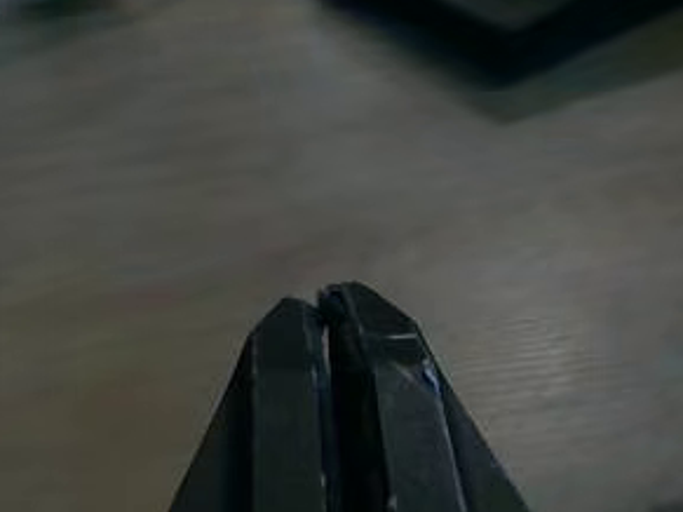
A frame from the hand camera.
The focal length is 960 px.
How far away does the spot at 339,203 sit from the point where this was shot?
31.0 cm.
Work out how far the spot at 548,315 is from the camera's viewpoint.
26.5 cm.
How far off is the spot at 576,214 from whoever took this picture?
30.1 cm.
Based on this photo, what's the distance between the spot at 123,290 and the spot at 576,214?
13.9 cm.
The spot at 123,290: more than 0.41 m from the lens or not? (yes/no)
No.
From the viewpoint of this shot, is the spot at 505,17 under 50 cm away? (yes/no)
Yes.
